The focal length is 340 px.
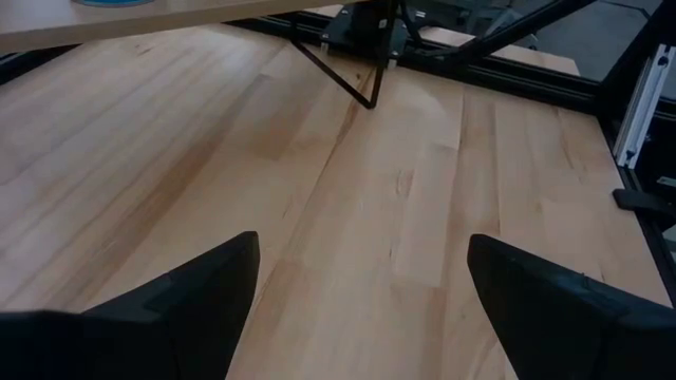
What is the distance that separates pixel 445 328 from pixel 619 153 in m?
0.352

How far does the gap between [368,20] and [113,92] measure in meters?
0.354

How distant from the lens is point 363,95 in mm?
462

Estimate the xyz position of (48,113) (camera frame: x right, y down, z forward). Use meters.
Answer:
(-0.321, -0.088, 0.371)

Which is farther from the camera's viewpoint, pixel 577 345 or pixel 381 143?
pixel 381 143

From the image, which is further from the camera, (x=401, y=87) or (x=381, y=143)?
(x=401, y=87)

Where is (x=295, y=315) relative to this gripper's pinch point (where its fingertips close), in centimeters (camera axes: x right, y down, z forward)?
(-4.4, 7.1, 14.5)

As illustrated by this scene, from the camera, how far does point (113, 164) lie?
0.333 metres

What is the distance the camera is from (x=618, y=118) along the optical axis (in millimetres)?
466

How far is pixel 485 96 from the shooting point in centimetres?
49.5

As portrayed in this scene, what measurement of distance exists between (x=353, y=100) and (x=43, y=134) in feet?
1.128

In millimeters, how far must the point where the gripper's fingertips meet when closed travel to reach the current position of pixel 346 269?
181

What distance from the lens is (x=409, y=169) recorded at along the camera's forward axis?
37.4 cm

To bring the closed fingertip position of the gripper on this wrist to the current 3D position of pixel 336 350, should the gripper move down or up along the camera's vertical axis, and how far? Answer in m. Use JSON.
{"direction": "down", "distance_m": 0.092}

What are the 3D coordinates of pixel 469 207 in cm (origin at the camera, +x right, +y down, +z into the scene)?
(13.1, 1.4, 34.6)

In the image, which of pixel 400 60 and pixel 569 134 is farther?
pixel 400 60

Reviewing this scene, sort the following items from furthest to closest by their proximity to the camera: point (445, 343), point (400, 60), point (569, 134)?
point (400, 60), point (569, 134), point (445, 343)

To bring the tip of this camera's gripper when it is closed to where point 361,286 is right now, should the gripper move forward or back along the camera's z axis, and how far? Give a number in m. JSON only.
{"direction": "forward", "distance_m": 0.166}

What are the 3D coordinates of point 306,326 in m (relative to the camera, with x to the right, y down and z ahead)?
(-0.025, 0.097, 0.250)

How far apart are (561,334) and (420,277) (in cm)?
22.3

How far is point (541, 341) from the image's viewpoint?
0.076m

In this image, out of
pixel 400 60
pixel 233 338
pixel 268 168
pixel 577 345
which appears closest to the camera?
pixel 577 345

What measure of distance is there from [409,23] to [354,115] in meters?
0.226

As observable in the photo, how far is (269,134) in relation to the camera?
1.273 feet

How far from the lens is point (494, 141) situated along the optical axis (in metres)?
0.425

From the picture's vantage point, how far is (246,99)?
42.6 cm

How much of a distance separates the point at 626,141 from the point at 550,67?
0.668 ft
